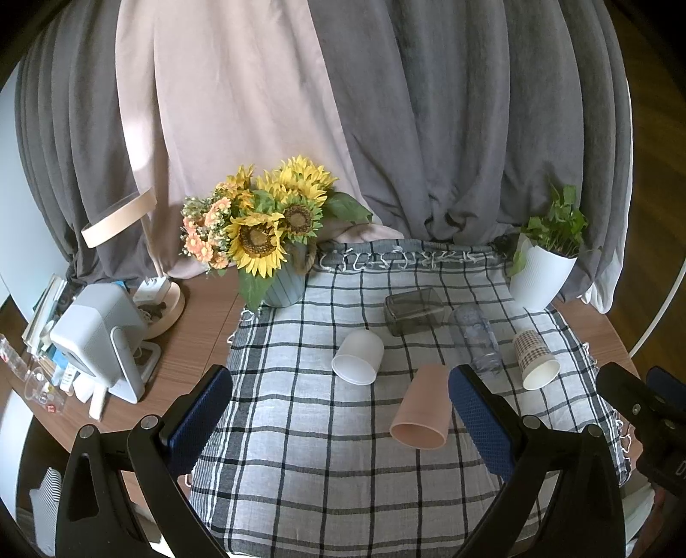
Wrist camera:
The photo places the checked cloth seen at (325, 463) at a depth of 296 mm.
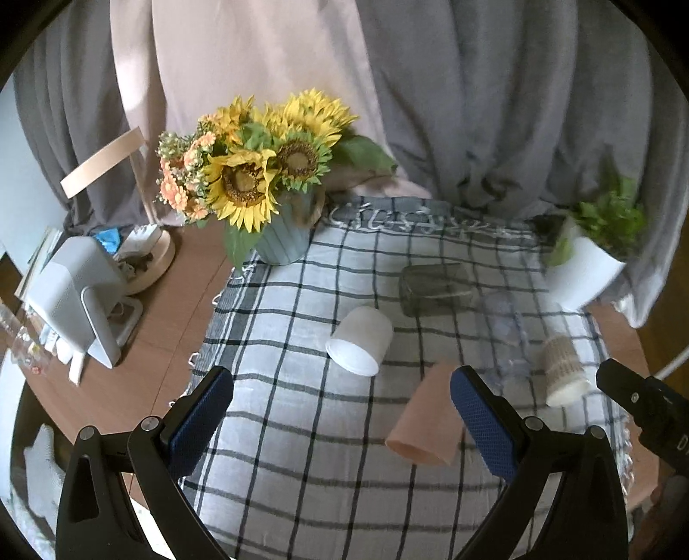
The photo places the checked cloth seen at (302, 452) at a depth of 261 mm.
